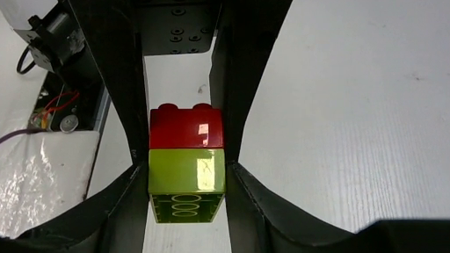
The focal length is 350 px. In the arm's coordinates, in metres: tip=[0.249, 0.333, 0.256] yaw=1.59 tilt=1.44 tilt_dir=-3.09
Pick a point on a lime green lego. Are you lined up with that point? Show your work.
Lime green lego: pixel (186, 172)
Where the gripper would land, going straight down: (186, 168)
Offset right in the image ~ 0.002 m
Offset up in the image ~ -0.004 m
Image right, in the arm's axes = (cos(yaw), sin(yaw)) = (cos(1.59), sin(1.59)) = (-0.019, 1.000)
Image up, in the arm's axes = (-sin(yaw), cos(yaw)) = (-1.000, -0.019)
Move = offset right * image right + offset up * image up = 0.002 * (-0.019, 1.000) + (-0.004) * (-1.000, -0.019) = (0.004, 0.002) m
Target = tip + move = (0.249, 0.333) + (0.004, 0.002) = (0.253, 0.335) m
Length of the move = sqrt(0.004**2 + 0.002**2) = 0.004 m
Lined up (within 0.02 m)? 0.004 < 0.02, so yes
